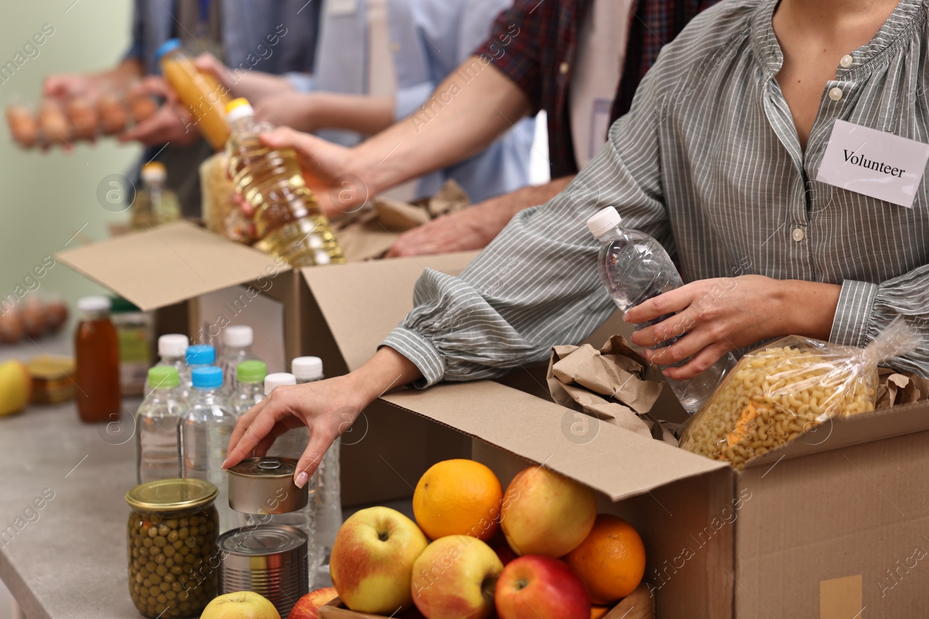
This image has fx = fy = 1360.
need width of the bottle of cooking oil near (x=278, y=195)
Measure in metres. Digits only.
0.07
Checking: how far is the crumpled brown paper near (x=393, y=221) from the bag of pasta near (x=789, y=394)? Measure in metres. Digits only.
0.78
